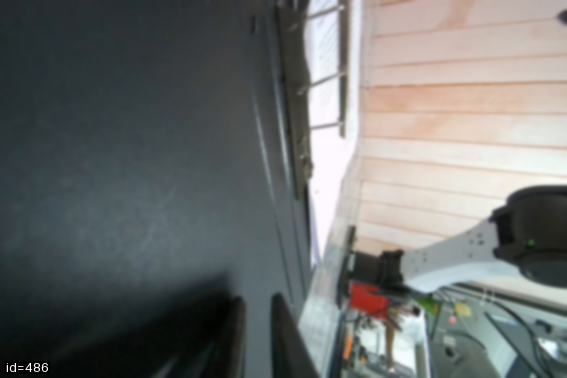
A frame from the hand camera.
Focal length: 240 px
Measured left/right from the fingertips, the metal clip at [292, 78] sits 15 mm right.
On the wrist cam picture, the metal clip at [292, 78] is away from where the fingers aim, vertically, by 75 mm up.
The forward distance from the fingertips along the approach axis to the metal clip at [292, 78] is 37 mm.
